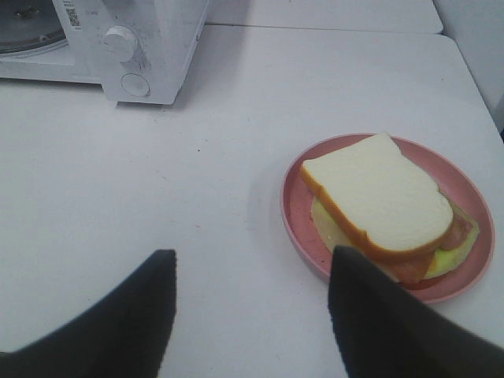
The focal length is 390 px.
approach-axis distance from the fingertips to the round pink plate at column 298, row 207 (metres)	0.274
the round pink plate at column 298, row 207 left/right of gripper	right
